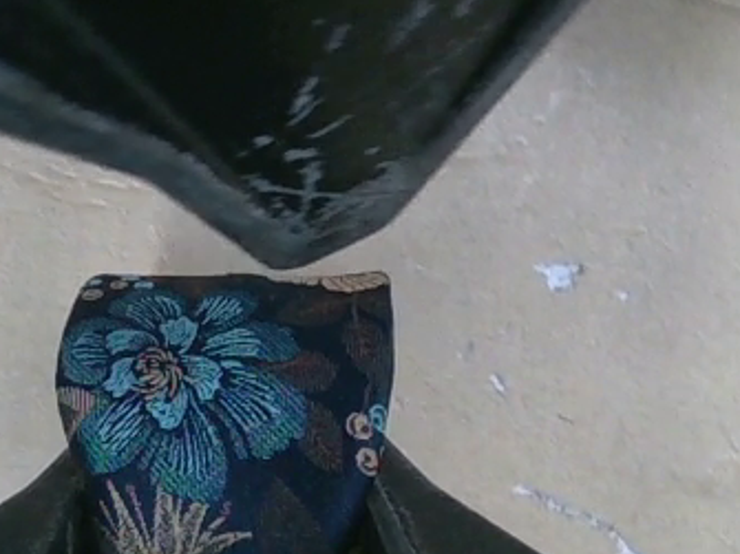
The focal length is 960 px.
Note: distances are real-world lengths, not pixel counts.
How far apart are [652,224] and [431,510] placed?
0.101 meters

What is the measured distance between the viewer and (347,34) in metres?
0.057

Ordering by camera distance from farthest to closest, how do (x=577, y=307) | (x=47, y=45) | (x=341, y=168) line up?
1. (x=577, y=307)
2. (x=341, y=168)
3. (x=47, y=45)

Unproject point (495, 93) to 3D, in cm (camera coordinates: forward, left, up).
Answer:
(7.0, -0.8, 1.3)

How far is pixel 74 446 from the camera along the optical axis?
0.350 ft

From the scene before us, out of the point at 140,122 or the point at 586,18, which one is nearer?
the point at 140,122

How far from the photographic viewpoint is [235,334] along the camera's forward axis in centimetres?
11.3

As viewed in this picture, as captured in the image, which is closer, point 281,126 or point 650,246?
point 281,126

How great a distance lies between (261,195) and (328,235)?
0.012 meters

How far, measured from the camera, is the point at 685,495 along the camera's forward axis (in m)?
0.183

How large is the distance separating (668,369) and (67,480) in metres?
0.119

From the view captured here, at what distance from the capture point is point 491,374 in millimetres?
177

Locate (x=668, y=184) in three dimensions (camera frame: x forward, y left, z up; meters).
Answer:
(0.187, -0.054, 0.017)

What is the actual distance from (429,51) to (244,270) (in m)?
0.111

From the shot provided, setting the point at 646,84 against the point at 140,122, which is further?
the point at 646,84

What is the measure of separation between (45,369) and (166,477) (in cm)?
6.6

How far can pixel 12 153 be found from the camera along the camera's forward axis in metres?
0.162

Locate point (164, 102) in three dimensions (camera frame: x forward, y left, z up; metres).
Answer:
(0.055, 0.012, 0.010)

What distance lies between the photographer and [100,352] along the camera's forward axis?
111 millimetres

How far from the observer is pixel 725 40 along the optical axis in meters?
0.191

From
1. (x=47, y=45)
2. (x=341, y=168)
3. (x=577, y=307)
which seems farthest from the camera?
(x=577, y=307)

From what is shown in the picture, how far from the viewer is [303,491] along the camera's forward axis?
104 mm
